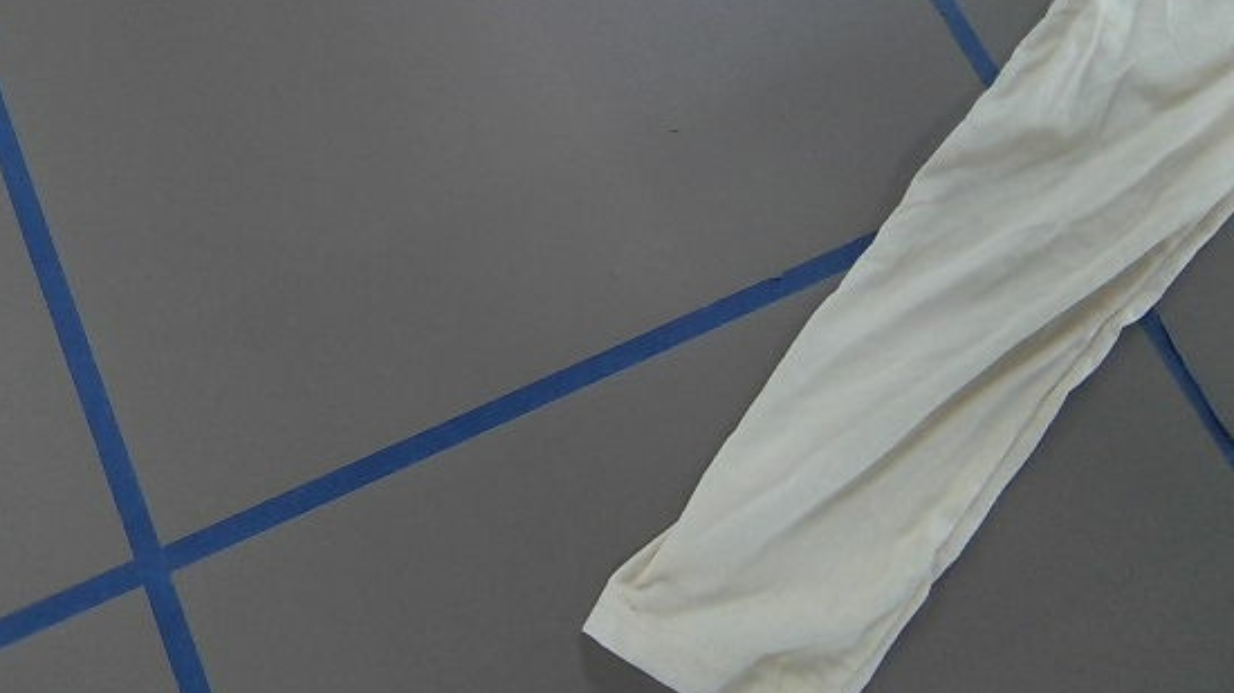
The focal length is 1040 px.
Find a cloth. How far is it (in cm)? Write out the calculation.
Position in the image: (1082, 180)
Edges: (911, 187), (1117, 330)
Apparent size = √((1117 − 911)² + (330 − 187)²) = 251 px
Physical size ≈ 10.0 cm
Distance from the camera = focal length × physical size / apparent size = 1040 × 10.0 / 251 = 41.4 cm
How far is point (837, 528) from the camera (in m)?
0.396
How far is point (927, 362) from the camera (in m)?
0.410
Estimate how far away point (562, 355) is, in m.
0.415
